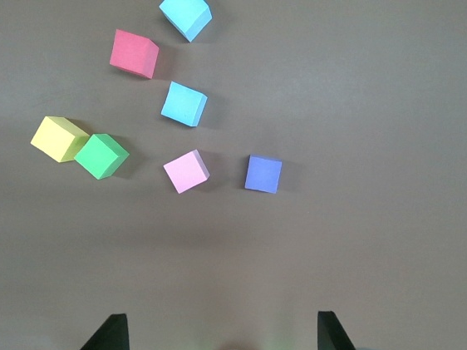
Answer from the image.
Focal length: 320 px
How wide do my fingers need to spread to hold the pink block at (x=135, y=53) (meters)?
0.074
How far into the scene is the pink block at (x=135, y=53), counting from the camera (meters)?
0.554
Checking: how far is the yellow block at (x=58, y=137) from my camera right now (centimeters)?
58.5
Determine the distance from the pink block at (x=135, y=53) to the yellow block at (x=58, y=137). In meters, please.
0.208
